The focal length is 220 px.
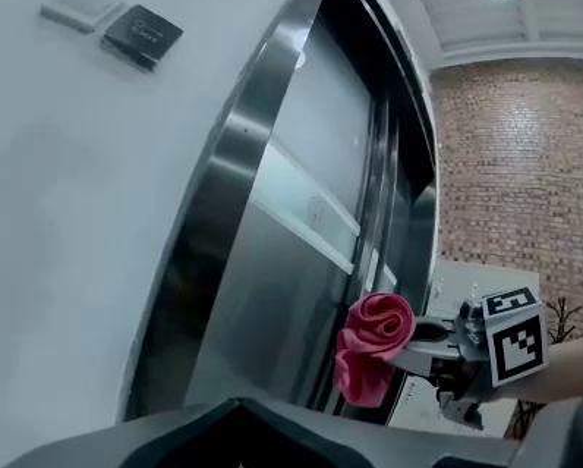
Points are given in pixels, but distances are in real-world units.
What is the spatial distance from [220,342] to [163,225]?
1.253 feet

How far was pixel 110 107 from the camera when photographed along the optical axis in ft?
0.646

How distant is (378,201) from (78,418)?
1288mm

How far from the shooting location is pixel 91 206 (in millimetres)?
180

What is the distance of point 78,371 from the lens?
0.464 ft

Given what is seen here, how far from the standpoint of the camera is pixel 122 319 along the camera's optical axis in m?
0.193

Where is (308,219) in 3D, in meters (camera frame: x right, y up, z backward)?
(0.059, 0.051, -0.792)

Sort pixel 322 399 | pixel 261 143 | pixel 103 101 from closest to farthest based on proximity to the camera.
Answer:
pixel 103 101, pixel 261 143, pixel 322 399

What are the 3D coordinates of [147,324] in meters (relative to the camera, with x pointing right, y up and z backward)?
(-0.153, -0.094, -0.191)

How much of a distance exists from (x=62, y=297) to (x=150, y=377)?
13.3cm

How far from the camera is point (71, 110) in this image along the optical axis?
16.2cm

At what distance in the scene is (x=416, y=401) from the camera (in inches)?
50.10

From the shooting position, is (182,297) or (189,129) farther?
(189,129)

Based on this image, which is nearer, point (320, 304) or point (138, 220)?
point (138, 220)

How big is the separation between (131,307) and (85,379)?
0.343ft

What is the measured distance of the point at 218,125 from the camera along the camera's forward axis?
28.5 centimetres

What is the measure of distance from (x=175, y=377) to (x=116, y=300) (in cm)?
11.7

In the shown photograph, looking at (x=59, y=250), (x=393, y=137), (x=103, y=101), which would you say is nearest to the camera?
(x=59, y=250)

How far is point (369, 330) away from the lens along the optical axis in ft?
0.723

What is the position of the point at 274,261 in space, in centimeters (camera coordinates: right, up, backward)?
(-4.9, -8.2, -65.7)

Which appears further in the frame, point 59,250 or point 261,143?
point 261,143

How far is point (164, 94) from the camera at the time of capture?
0.818ft

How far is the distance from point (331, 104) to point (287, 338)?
0.985 meters
